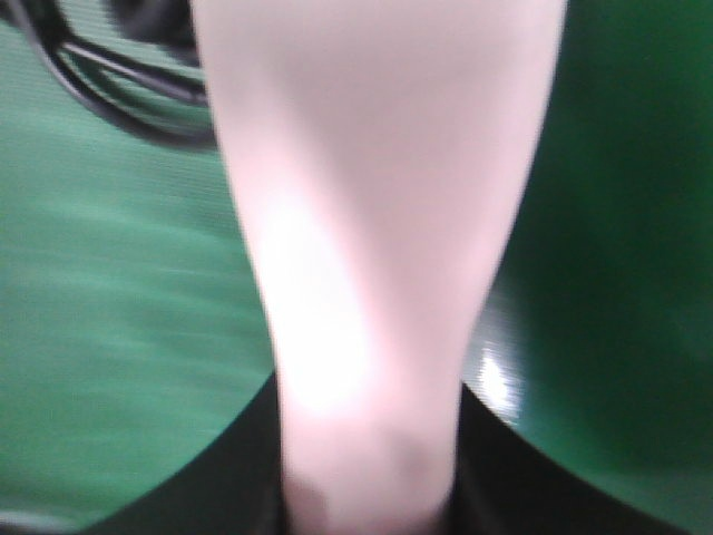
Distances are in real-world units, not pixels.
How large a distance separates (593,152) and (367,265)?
83 mm

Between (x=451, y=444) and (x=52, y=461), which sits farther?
(x=52, y=461)

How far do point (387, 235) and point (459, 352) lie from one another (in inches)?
0.87

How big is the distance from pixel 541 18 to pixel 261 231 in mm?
49

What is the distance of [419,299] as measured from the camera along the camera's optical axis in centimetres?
7.7

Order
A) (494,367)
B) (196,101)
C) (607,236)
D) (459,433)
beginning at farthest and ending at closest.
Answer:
(494,367)
(607,236)
(196,101)
(459,433)

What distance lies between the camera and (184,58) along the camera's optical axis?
118 mm

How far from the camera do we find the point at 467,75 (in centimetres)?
6.9

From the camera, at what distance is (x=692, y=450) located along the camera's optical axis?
0.182m

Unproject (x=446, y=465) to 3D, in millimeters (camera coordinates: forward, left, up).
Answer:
(80, -13, -32)

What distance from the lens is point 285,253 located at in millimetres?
78

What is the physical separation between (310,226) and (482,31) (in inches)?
1.30

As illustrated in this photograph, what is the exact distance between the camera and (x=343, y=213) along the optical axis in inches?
2.89

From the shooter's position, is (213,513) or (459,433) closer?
(213,513)

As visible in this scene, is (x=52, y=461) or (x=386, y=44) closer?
(x=386, y=44)

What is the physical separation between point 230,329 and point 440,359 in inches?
3.66

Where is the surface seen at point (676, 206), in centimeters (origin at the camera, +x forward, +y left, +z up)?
(13.9, -8.0, 1.0)

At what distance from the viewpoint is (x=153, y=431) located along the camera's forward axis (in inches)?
7.05

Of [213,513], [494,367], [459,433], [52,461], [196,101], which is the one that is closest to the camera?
[213,513]

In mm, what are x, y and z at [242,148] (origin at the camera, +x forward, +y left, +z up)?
(77, 16, 14)

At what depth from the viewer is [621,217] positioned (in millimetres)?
140

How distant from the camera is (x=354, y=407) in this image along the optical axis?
0.079 metres

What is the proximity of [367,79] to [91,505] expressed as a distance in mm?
205
